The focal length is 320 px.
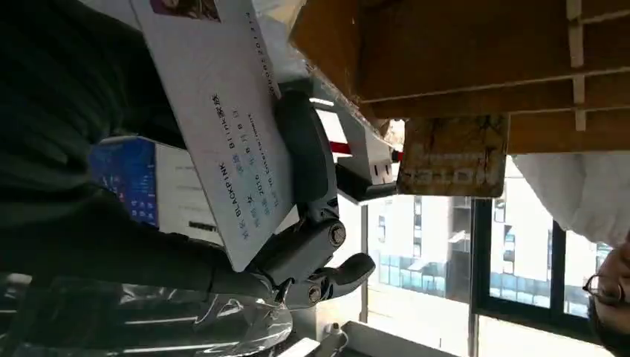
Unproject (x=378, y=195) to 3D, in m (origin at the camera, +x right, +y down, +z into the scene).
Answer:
(0.259, 0.059, 1.329)

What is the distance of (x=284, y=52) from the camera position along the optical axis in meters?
2.61

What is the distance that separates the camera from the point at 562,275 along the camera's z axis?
3016 millimetres

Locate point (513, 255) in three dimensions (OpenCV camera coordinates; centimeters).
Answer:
(201.7, 76.0, 324.9)

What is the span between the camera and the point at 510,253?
3266 mm

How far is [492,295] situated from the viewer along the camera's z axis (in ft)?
11.00

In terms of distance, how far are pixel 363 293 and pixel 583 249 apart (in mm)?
2467

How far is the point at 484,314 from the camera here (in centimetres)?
335.2

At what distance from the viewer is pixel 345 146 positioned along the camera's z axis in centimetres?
139.4

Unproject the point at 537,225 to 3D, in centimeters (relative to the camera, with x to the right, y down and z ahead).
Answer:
(218.9, 44.2, 314.4)

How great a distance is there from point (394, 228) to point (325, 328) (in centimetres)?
152.2

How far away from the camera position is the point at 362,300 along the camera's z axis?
169.61 inches

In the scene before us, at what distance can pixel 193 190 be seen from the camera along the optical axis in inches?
186.76

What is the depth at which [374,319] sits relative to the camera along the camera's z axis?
4.45 m
